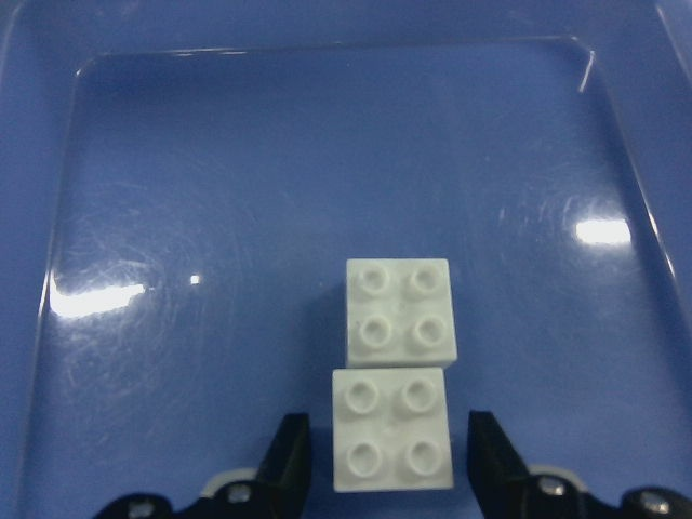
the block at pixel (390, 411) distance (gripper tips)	2.7 cm
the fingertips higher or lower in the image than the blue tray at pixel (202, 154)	Lower
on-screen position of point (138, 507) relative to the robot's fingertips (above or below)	Below
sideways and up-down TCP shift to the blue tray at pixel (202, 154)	Left by 6.7 cm, up by 9.4 cm
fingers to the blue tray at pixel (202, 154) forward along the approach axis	4.2 cm
